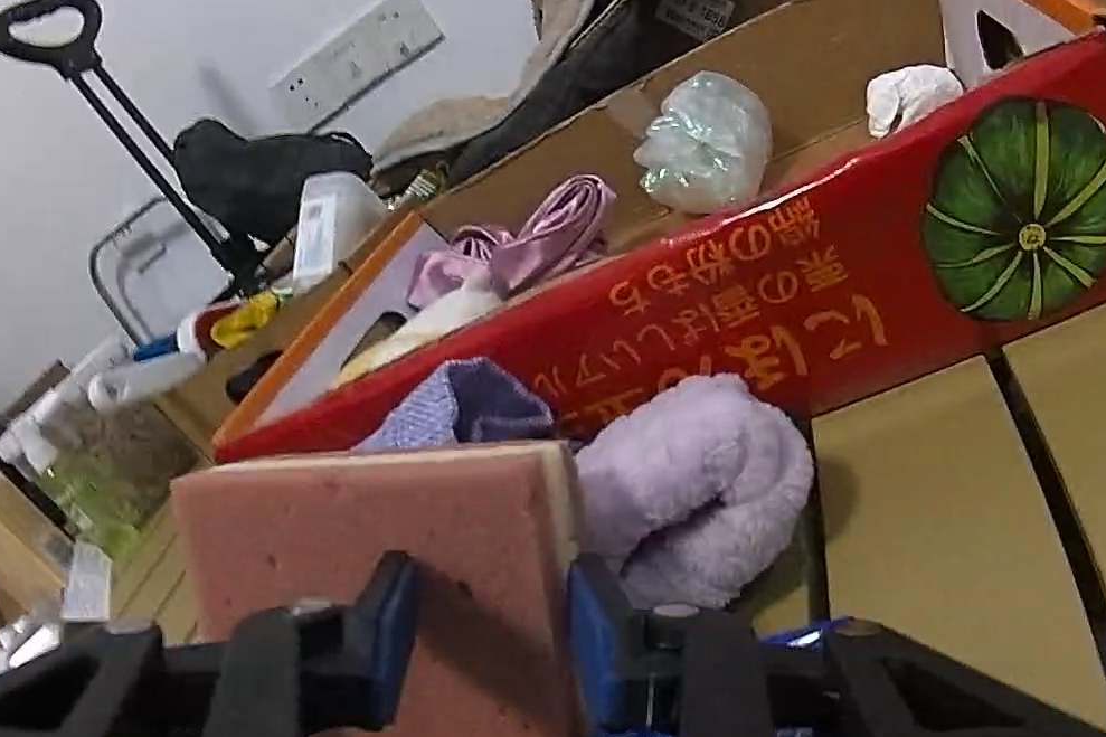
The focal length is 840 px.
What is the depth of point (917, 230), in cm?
17.8
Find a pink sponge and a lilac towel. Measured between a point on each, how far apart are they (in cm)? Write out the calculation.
Pink sponge: pixel (275, 530), depth ≈ 16.9 cm
Lilac towel: pixel (698, 485), depth ≈ 16.2 cm
Difference in the image plane ≈ 8.7 cm
Depth difference = 16.9 − 16.2 = 0.7 cm
Total distance = √(difference in the image plane² + depth difference²) = √(8.7² + 0.7²) = 8.7 cm
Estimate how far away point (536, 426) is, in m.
0.212
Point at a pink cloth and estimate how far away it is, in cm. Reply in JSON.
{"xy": [560, 233], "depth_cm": 36.1}
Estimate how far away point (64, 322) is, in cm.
138.1
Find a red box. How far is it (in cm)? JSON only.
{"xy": [909, 253], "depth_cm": 18.2}
